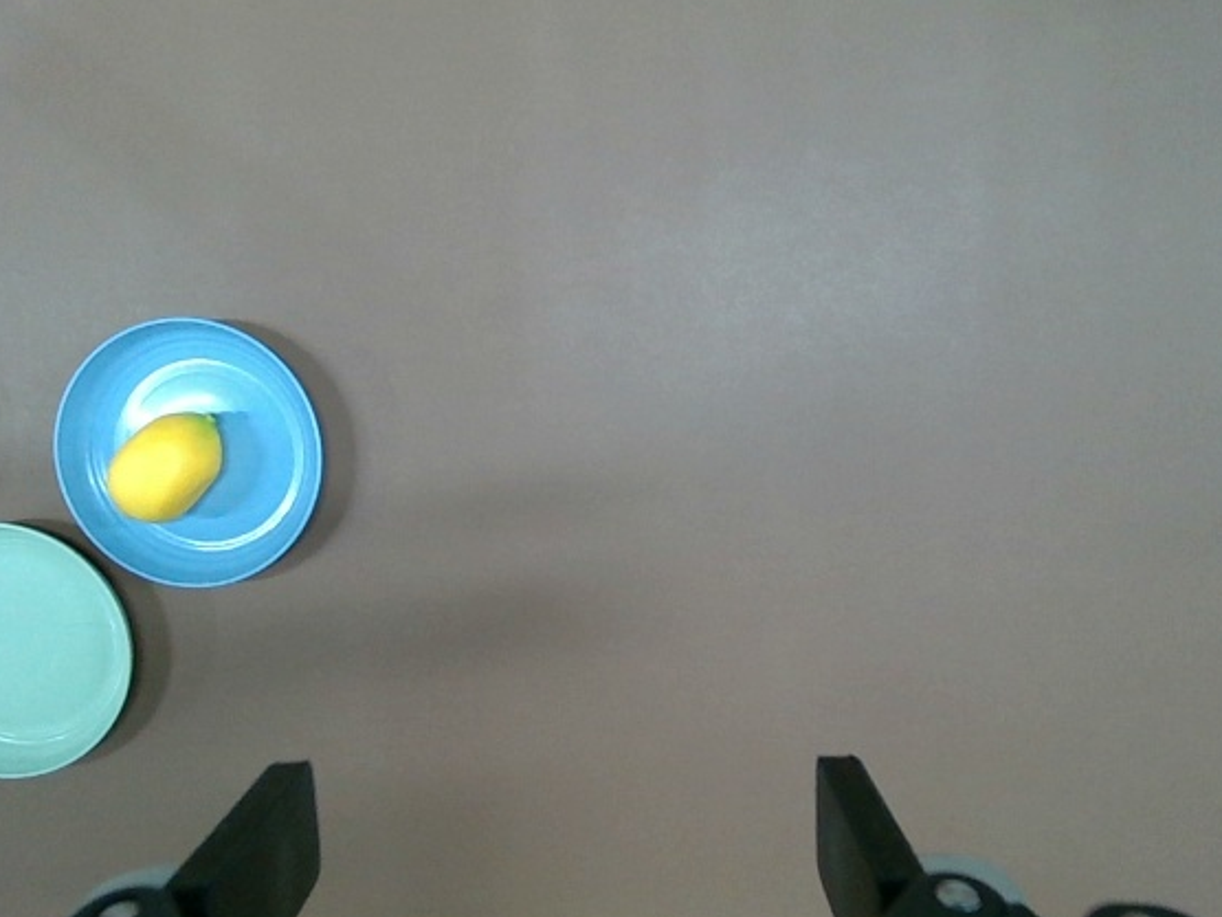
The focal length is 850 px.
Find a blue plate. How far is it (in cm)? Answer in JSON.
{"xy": [273, 443], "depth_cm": 63.5}
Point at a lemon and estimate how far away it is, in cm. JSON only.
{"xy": [165, 467], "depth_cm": 58.5}
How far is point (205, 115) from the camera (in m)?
0.616
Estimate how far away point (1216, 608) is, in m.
0.633
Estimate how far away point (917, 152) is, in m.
0.603
